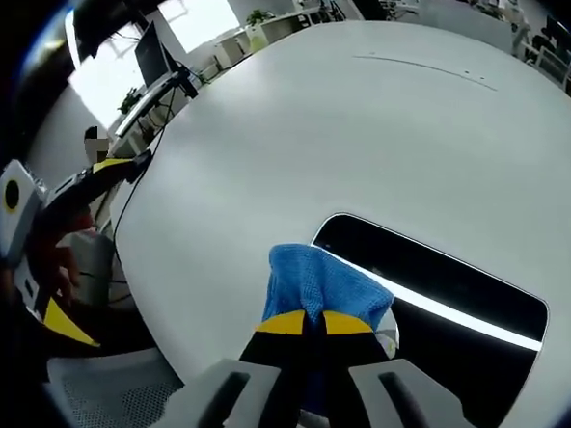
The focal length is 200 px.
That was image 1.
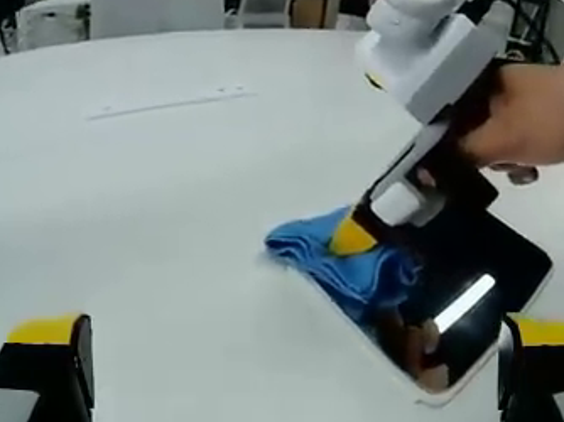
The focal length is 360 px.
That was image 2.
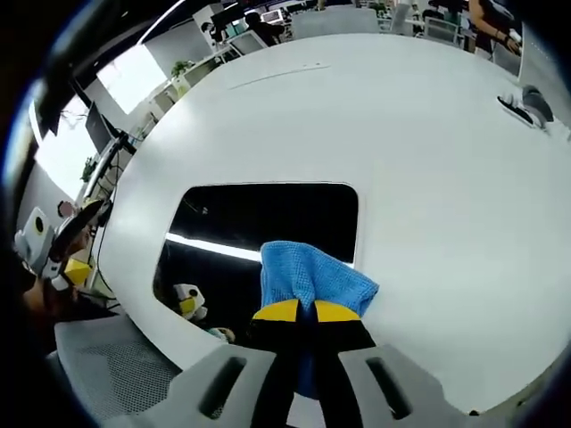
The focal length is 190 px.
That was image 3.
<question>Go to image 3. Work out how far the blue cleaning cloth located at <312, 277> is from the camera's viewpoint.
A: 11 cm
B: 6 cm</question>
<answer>A</answer>
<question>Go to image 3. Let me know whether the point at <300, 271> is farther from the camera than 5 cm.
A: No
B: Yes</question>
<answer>B</answer>
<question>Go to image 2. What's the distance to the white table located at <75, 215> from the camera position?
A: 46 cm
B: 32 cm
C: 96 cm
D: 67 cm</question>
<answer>B</answer>
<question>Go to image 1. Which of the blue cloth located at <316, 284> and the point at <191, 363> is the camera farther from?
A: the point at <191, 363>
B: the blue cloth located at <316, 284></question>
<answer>A</answer>
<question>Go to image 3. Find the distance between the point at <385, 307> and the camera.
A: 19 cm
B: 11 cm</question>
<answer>B</answer>
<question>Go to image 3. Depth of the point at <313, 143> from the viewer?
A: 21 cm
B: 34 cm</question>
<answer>A</answer>
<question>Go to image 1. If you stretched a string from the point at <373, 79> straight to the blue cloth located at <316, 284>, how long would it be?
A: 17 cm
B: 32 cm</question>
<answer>B</answer>
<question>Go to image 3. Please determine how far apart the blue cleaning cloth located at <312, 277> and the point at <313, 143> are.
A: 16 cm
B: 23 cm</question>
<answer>A</answer>
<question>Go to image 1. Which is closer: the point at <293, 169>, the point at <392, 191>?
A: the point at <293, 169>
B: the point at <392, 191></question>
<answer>B</answer>
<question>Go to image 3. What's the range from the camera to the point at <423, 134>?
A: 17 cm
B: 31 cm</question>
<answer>A</answer>
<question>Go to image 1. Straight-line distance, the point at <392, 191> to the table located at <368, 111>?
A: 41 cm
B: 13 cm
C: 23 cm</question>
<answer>B</answer>
